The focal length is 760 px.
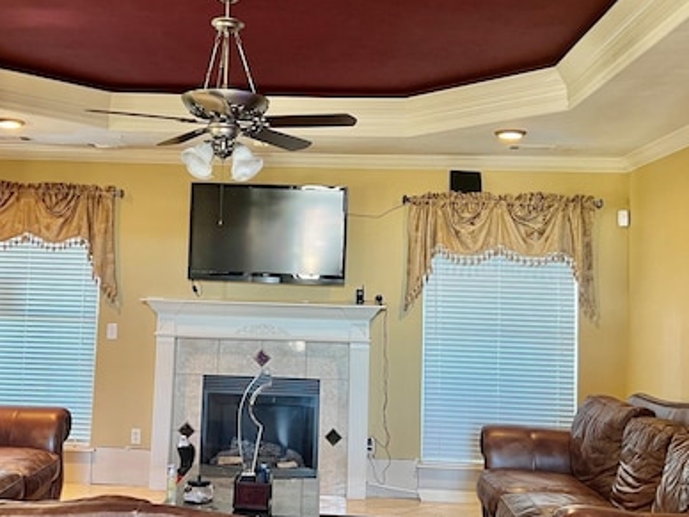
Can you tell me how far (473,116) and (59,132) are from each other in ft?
9.25

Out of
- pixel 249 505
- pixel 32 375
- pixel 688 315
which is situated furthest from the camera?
pixel 32 375

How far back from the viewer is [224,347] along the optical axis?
576 centimetres

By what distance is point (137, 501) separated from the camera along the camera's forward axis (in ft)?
5.94

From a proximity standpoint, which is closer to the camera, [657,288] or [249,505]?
[249,505]

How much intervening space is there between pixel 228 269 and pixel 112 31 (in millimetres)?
2337

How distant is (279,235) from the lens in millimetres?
5781

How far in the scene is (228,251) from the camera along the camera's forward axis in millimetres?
5765

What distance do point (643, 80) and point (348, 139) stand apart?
2079 millimetres

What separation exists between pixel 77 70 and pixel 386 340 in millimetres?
3000

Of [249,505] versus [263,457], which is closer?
[249,505]

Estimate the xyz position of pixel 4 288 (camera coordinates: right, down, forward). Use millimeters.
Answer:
(-2694, 241, 5846)

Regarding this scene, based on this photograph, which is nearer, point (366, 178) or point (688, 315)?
point (688, 315)

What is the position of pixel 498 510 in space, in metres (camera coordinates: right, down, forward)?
(0.80, 1.33, 4.16)

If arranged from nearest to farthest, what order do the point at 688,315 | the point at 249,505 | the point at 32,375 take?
1. the point at 249,505
2. the point at 688,315
3. the point at 32,375

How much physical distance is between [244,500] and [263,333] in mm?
2185

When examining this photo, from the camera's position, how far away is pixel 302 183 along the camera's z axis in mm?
5934

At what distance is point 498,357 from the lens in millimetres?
5970

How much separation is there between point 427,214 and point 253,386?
1865 mm

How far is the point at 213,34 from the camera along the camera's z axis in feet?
12.7

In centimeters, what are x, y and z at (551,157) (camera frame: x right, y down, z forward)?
(154, -76, 587)

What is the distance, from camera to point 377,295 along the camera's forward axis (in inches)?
234

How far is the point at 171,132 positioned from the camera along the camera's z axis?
512 cm
